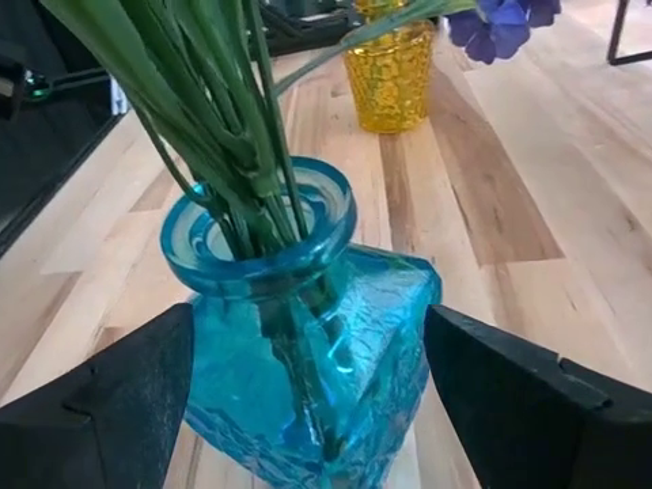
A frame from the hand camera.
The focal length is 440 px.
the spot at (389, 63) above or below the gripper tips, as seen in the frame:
Above.
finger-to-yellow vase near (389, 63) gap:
11.5 inches.
